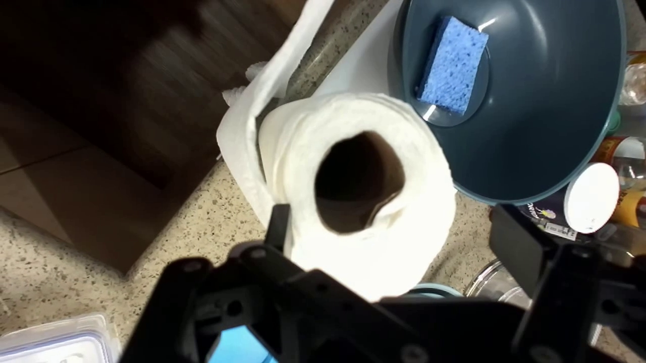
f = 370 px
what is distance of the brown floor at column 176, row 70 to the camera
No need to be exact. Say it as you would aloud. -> one hundred thirteen centimetres
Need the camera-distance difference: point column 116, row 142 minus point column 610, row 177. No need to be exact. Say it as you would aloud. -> sixty-five centimetres
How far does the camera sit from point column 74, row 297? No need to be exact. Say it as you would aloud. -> thirty-eight centimetres
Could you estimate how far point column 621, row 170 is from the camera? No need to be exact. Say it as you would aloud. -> forty-five centimetres
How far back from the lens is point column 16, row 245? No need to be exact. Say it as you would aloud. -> thirty-six centimetres
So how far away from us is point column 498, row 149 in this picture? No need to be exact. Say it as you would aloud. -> forty-seven centimetres
